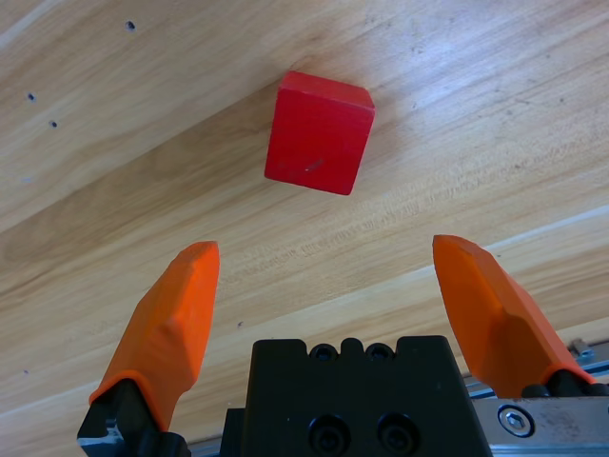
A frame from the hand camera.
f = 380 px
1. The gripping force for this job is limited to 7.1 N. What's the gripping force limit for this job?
The gripping force limit is 7.1 N.
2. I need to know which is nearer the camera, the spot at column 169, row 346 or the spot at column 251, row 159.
spot at column 169, row 346
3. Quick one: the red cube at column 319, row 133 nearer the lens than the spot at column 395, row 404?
no
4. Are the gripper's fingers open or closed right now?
Open, spread apart
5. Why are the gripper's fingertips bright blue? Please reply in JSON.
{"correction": "The fingertips are orange, not blue.", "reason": "The photo doesn't show why that colour was chosen."}
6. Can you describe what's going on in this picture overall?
A gripper with two orange fingers and a black body is seen from above a light wooden surface. A single red block sits on the wood ahead of the fingers. Some metal parts are visible at the lower right edge.
